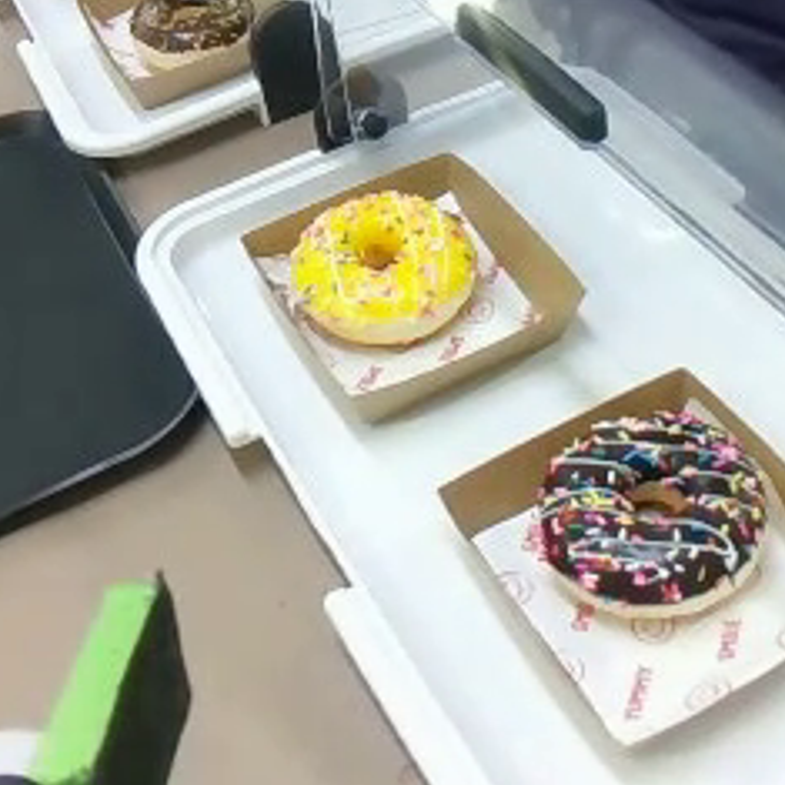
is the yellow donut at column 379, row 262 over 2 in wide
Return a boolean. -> true
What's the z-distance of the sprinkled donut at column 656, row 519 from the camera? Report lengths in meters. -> roughly 0.45 m
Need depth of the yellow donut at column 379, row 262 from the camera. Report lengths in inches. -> roughly 23 in
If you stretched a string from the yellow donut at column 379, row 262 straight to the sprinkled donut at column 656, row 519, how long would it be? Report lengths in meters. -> roughly 0.21 m
